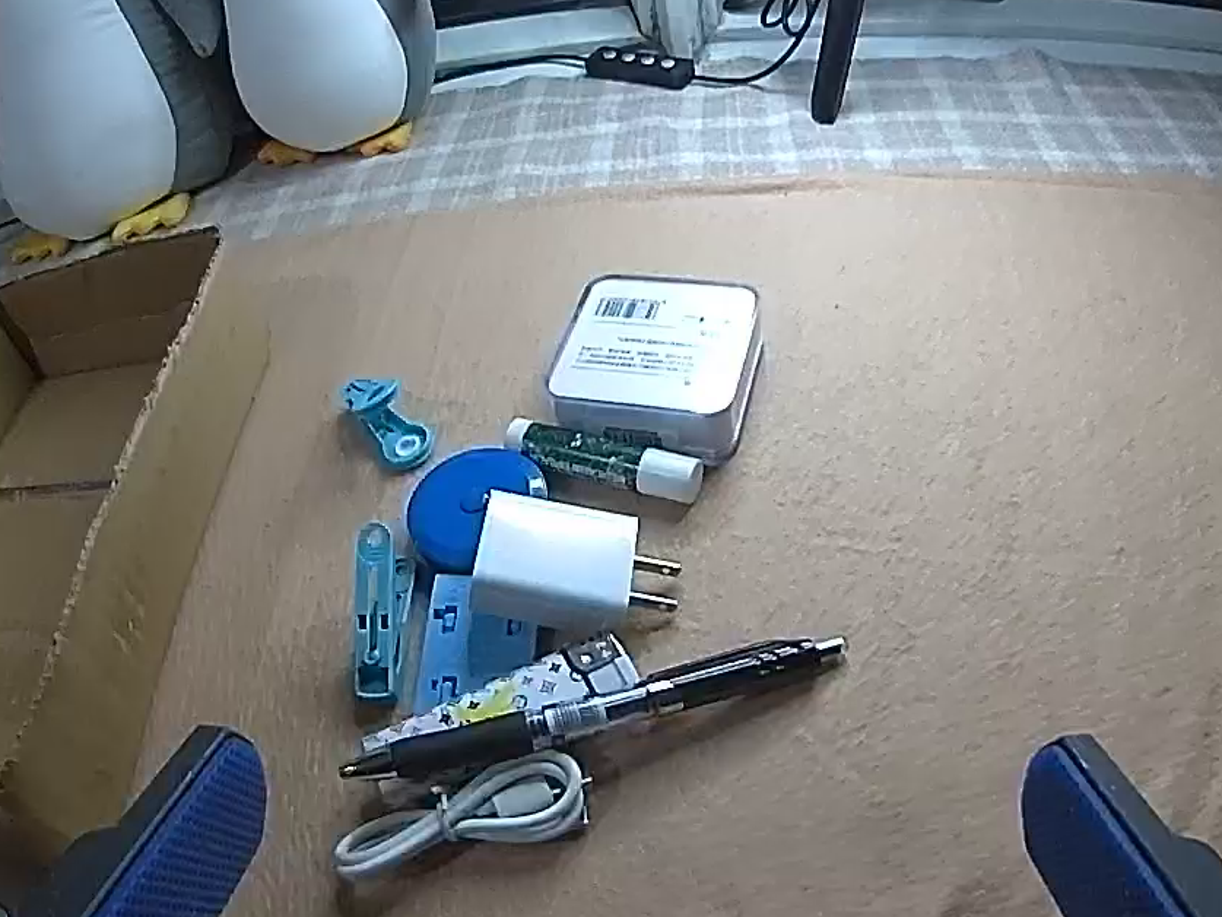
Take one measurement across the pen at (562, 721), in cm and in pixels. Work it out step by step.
Real size: about 14.9 cm
Edges: (354, 778), (844, 645)
Size in the image = sqrt((844 - 354)^2 + (778 - 645)^2) = 508 px
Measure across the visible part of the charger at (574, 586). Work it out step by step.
Real size: about 3.7 cm
Edges: (566, 630), (590, 508)
Size in the image = sqrt((590 - 566)^2 + (630 - 508)^2) = 124 px
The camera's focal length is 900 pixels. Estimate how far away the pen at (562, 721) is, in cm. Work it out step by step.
Depth = focal length * real size / size in the image = 900 * 14.9 / 508 = 26.4 cm
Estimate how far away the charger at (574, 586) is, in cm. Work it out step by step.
Depth = focal length * real size / size in the image = 900 * 3.7 / 124 = 26.9 cm
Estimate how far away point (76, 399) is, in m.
0.387
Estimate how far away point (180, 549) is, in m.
0.301
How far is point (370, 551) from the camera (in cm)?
27.7
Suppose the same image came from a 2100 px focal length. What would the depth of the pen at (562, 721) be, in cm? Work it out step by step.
Depth = focal length * real size / size in the image = 2100 * 14.9 / 508 = 61.6 cm
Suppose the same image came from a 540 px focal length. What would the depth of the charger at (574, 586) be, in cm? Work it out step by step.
Depth = focal length * real size / size in the image = 540 * 3.7 / 124 = 16.1 cm
